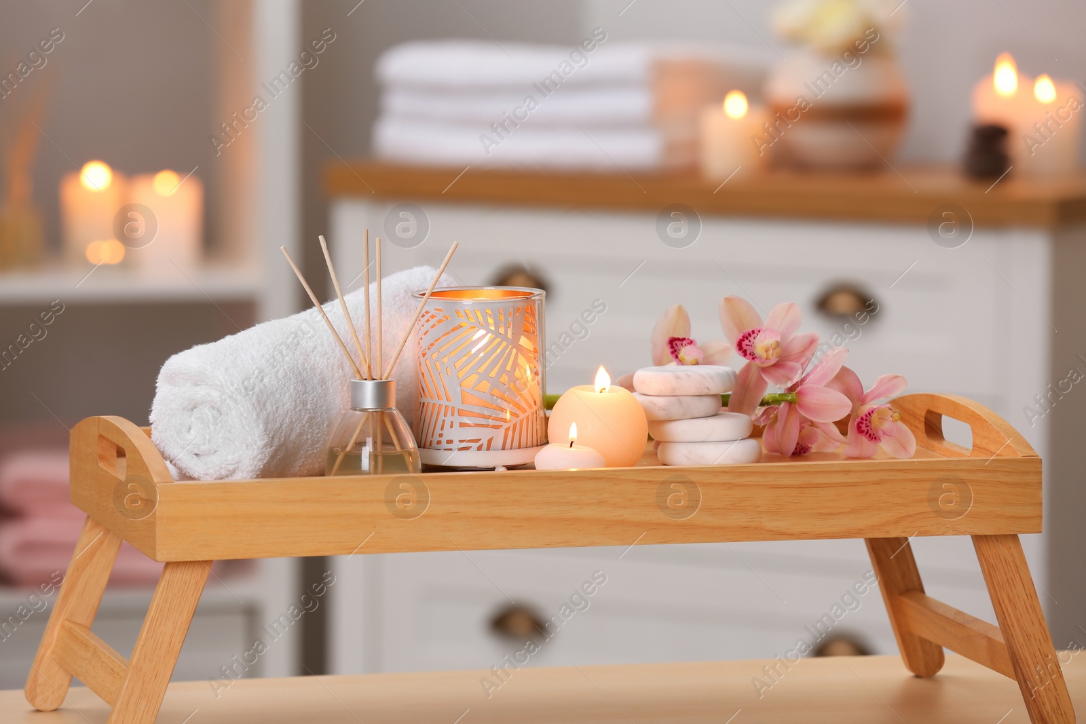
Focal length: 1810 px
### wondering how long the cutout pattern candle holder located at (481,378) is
4.3 in

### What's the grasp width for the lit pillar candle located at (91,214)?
2.4 in

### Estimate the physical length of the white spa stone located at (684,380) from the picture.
2.4 in

